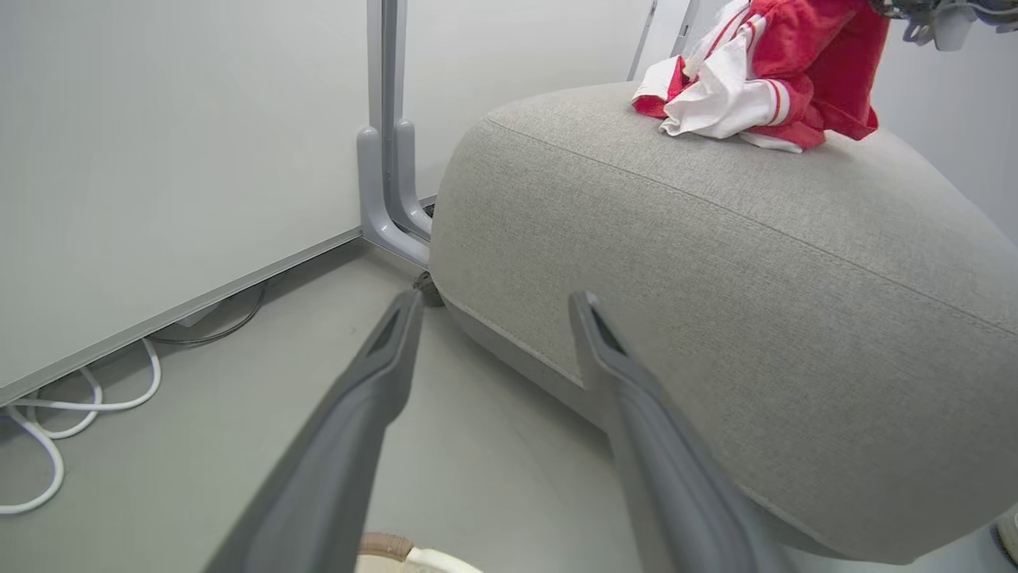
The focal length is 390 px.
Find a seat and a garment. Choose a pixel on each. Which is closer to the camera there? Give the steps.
Seat: pixel (800, 277), depth ≈ 26.3 cm
Garment: pixel (772, 82), depth ≈ 31.8 cm
Comparison: 26.3 < 31.8
Closer to the camera: seat
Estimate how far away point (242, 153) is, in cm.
44.0
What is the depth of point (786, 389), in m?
0.28
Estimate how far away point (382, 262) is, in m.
0.71
